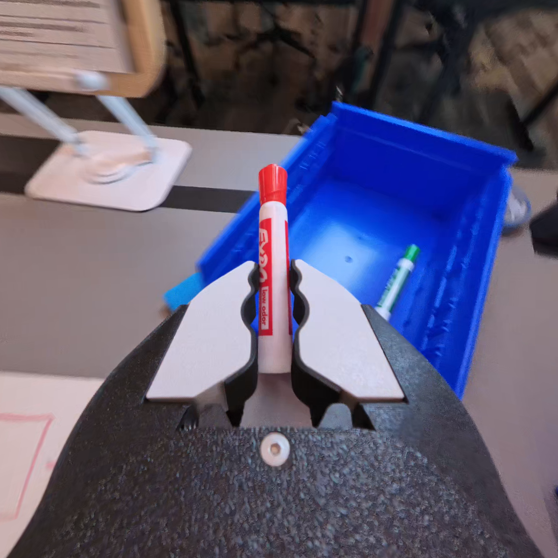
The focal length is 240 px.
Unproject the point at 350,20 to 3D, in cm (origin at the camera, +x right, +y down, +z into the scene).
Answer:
(69.6, -251.0, 236.8)

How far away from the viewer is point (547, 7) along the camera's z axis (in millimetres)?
1021

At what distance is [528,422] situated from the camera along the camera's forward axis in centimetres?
24.0

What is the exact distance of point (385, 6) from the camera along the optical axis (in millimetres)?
1449

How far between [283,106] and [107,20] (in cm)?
178.3

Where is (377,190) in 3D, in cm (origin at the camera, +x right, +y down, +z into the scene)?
(15.0, -13.4, 37.1)

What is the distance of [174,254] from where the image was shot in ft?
1.086

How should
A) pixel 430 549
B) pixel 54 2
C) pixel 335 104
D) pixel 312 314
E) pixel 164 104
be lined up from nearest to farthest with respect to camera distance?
pixel 430 549 → pixel 312 314 → pixel 54 2 → pixel 335 104 → pixel 164 104

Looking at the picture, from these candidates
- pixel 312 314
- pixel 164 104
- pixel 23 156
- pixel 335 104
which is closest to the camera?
pixel 312 314

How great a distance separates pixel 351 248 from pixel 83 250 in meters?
0.369

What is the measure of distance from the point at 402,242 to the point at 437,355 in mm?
181

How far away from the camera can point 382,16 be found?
149.8 centimetres

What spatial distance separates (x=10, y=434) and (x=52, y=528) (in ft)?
1.035

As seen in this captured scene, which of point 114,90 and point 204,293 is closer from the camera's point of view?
point 204,293

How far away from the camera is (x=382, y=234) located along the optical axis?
1.116 feet

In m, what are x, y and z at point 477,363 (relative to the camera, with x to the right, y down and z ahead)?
(0.219, 0.093, 0.270)

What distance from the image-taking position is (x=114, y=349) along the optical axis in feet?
0.894

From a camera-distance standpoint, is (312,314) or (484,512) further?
(312,314)

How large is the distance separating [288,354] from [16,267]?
16.29 inches

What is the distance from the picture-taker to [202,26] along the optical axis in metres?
1.819

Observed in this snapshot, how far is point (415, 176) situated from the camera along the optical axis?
1.077 ft

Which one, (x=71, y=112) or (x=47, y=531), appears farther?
(x=71, y=112)

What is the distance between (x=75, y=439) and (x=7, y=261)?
0.428m
